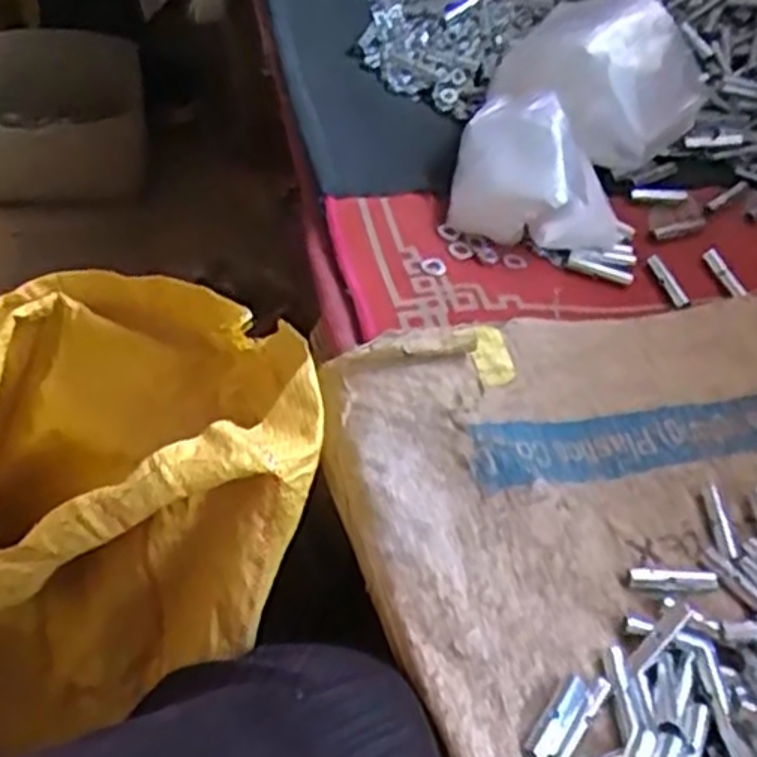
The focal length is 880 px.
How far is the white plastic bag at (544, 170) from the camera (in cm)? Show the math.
Edge pixels: (446, 223), (619, 224)
Actual size ≈ 11.7 cm
Size in pixels = √((619 − 446)² + (224 − 223)²) = 173 px
Distance = focal length × actual size / size in pixels = 880 × 11.7 / 173 = 59.5 cm
